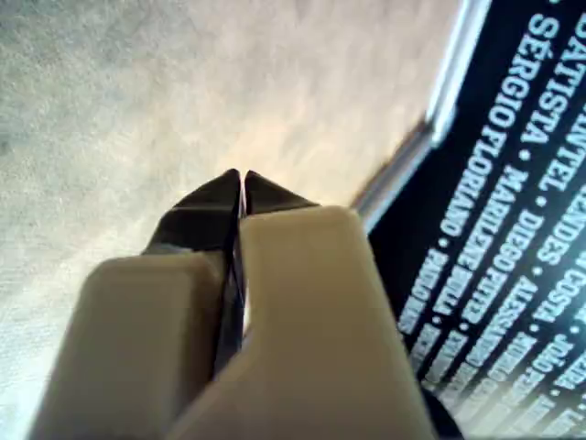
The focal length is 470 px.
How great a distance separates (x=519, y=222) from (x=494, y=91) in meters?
0.190

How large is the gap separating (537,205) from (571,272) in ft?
0.375

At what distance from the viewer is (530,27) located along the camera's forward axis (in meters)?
0.501

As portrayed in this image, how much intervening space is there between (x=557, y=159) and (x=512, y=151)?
53mm

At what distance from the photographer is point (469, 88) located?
57.8 centimetres

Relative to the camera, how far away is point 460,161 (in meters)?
0.646

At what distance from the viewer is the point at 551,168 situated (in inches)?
22.80

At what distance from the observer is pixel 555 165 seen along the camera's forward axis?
0.575 metres

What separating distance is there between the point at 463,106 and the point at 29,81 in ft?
1.839

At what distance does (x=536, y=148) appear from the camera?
22.68 inches

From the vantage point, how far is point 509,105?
56.3cm

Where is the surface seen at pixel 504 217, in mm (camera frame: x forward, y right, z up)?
(659, 284, 26)

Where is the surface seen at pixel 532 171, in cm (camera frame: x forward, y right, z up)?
(59.6, 29.3, 8.2)

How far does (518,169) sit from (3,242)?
1.967 ft

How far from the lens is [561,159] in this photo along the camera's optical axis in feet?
1.856

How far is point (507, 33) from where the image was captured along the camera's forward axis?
1.696 feet

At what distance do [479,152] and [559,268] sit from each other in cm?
20.3

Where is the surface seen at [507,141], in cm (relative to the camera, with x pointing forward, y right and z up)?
(59.1, 25.9, 11.9)
